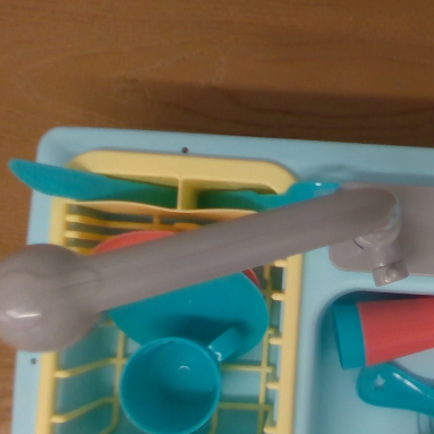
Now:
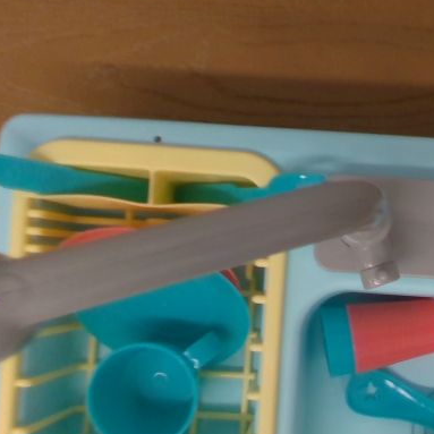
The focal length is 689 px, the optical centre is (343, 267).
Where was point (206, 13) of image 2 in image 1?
[224, 31]
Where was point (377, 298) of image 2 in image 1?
[386, 296]
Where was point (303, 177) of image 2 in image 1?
[318, 184]
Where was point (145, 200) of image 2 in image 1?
[174, 205]
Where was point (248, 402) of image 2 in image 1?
[266, 393]
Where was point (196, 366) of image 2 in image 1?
[219, 359]
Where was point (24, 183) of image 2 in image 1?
[63, 190]
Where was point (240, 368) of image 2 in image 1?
[258, 362]
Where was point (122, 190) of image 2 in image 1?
[152, 197]
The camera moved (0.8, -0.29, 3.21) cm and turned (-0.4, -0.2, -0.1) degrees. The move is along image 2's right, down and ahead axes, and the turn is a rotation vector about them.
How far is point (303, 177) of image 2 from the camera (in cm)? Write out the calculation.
Match in image 1: (318, 184)
Lens distortion: small
With the camera's turn undone = (318, 184) rotated by (0.4, 0.2, 0.1) degrees = (321, 179)
Shift in x = 321 − 303 = 18 px
Pixels from centre = 321 − 343 = -22 px
Depth = (focal length × move right − pixels from centre × move ahead) / shift = (689 × 0.8 − (-22) × 3.21) / 18 = (551.2 − (-70.62)) / 18 = 621.82 / 18 = 34.5 cm
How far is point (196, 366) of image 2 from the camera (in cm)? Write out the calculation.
Match in image 1: (219, 359)
Lens distortion: small
With the camera's turn undone = (219, 359) rotated by (0.4, 0.2, 0.1) degrees = (221, 354)
Shift in x = 221 − 196 = 25 px
Pixels from centre = 221 − 343 = -122 px
Depth = (focal length × move right − pixels from centre × move ahead) / shift = (689 × 0.8 − (-122) × 3.21) / 25 = (551.2 − (-391.62)) / 25 = 942.82 / 25 = 37.7 cm
